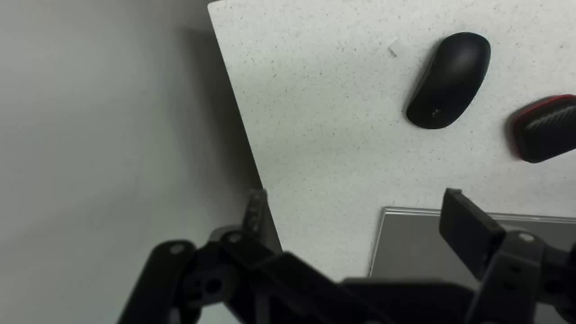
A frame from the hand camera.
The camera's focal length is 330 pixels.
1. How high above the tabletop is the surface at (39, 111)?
It's 4.4 inches up.
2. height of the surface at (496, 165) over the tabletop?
Its height is 0.0 inches.
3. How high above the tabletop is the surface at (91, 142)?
It's 3.2 inches up.
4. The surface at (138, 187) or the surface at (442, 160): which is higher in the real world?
The surface at (138, 187) is higher.
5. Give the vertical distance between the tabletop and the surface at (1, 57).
Its height is 4.6 inches.
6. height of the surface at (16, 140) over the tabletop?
It's 5.5 inches up.
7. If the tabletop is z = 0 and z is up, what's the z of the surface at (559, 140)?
Its height is 1.1 inches.
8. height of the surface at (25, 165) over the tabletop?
Its height is 5.7 inches.
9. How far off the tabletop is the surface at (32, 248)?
It's 7.0 inches up.
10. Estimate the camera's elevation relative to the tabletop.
The camera is at 15.6 inches.
